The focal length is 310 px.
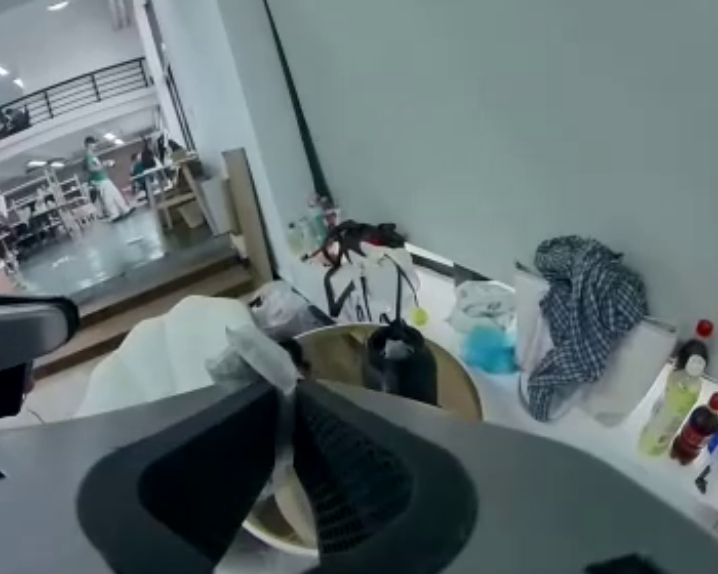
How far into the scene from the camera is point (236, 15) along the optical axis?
102.4 cm

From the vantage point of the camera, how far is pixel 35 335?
0.335ft

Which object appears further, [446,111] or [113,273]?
[113,273]

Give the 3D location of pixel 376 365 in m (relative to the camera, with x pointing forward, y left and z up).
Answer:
(0.551, -0.032, -0.137)

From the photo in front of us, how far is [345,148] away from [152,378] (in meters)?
1.259

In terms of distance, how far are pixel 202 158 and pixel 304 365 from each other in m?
2.925

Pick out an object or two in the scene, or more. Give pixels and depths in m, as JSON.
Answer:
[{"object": "white tea bag packet", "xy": [249, 353], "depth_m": 0.107}]

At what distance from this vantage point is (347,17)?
799 mm

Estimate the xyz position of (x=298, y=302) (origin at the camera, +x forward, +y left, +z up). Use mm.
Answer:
(1384, 267, -73)

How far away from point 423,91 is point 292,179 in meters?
0.881

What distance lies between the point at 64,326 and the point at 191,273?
224.8 cm

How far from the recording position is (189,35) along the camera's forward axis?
4.796 ft

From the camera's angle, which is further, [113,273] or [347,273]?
[113,273]

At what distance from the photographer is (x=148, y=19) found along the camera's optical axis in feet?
10.554

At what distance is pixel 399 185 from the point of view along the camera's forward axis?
1.070 metres

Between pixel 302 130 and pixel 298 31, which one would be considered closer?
pixel 298 31

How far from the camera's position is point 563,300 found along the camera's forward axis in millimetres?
598

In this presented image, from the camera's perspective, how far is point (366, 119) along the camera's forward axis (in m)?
1.024
